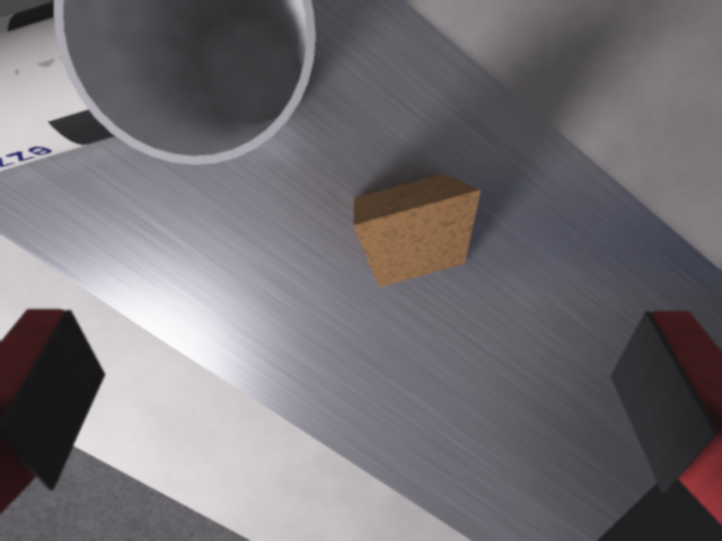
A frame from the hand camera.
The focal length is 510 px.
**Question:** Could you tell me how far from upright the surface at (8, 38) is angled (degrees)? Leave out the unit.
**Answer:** 61

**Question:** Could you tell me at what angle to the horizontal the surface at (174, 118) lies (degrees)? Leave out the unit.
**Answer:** 83

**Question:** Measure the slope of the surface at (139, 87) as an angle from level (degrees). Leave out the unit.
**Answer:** 83

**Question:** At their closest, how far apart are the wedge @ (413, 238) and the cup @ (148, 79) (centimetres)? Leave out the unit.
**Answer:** 4.9

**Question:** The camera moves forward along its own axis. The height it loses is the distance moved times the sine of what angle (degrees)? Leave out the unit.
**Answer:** 75

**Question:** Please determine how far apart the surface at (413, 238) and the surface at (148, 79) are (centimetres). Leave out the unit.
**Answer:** 14.0

